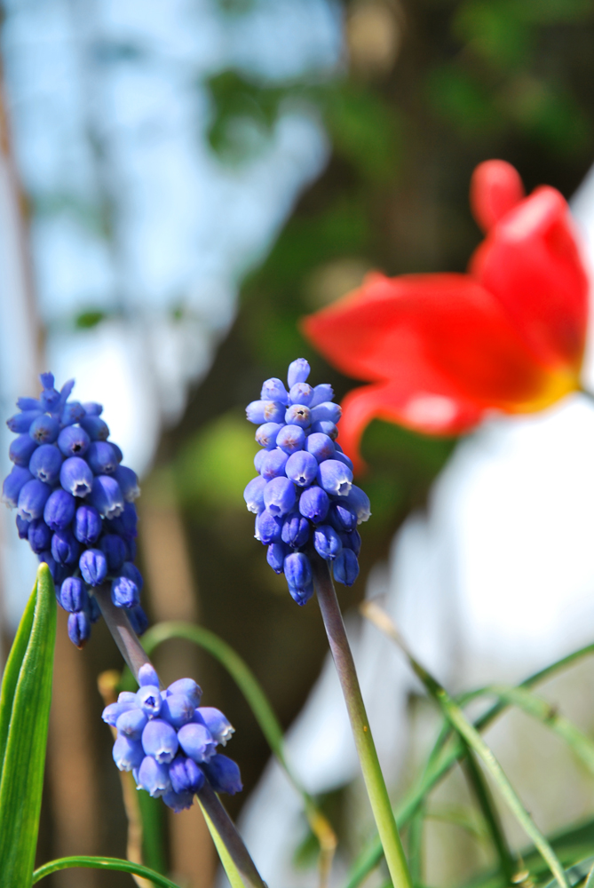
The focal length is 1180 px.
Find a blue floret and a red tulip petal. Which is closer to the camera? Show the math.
Blue floret: pixel (303, 482), depth ≈ 17.7 cm
Red tulip petal: pixel (430, 340), depth ≈ 29.1 cm
Compare the depths: 17.7 < 29.1
Answer: blue floret
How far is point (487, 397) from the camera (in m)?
0.311
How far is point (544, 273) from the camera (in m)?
0.289
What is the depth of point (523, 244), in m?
0.279
